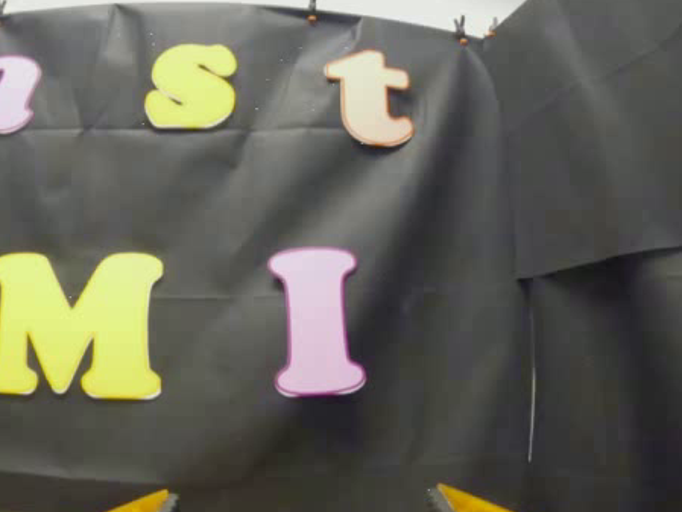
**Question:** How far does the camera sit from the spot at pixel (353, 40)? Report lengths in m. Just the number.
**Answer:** 1.092

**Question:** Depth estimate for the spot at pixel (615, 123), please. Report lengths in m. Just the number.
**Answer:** 0.725

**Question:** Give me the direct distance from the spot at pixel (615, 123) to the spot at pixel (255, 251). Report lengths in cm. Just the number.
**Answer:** 71.2

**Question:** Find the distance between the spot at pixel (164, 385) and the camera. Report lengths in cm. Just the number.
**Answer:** 81.0

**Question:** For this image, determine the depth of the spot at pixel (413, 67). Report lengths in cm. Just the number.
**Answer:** 108.9

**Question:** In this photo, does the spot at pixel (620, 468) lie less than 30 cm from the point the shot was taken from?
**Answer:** No

